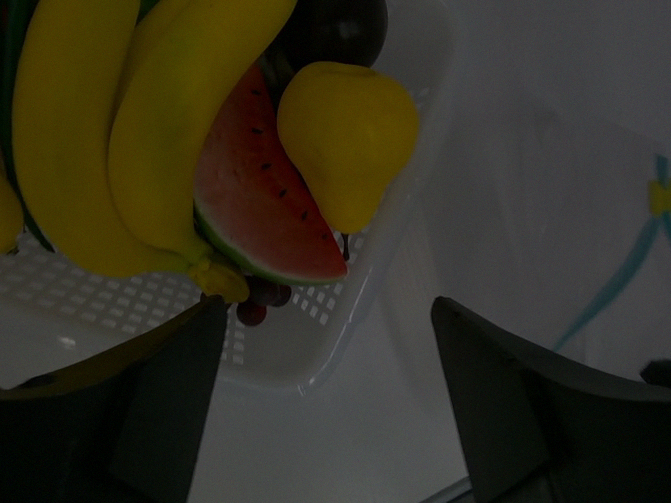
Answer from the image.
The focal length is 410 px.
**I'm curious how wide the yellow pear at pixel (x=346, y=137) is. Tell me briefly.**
Something like 2.8 inches.

